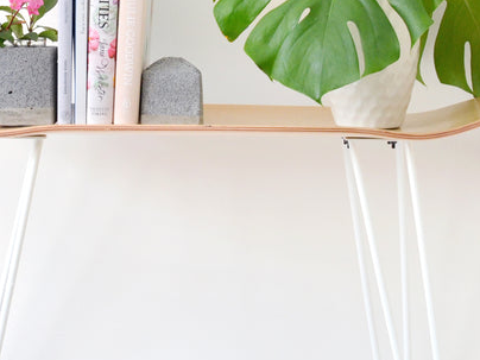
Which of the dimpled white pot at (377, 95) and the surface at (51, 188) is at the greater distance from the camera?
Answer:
surface at (51, 188)
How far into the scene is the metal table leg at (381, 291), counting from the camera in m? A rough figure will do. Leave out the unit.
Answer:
1.4
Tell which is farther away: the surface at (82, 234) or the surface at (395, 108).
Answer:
surface at (82, 234)
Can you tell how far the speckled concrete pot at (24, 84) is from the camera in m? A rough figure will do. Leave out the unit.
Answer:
1.4
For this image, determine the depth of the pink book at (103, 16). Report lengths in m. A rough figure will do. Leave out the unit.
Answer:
1.4
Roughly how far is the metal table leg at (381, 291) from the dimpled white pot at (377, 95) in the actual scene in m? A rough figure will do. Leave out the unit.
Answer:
0.2
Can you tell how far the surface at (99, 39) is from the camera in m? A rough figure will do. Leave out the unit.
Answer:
1.4
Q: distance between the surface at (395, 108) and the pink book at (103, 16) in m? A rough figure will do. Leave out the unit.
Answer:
0.3
